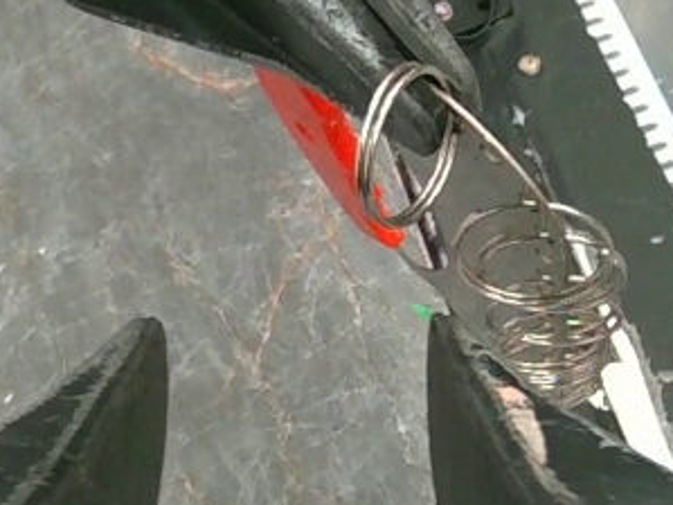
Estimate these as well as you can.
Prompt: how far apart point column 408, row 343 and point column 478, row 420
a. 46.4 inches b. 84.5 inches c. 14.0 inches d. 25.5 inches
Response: c

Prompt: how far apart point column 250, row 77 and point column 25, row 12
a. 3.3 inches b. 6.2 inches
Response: b

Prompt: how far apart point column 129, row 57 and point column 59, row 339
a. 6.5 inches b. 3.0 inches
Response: a

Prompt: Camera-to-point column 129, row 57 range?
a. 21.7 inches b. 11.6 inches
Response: a

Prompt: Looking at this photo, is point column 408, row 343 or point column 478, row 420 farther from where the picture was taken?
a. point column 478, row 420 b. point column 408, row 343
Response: b

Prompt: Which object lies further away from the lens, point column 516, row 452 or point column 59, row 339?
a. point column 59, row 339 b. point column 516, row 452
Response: a

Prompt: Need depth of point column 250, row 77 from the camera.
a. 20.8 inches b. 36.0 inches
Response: a

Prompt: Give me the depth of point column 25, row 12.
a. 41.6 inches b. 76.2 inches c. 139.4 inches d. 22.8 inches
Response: d

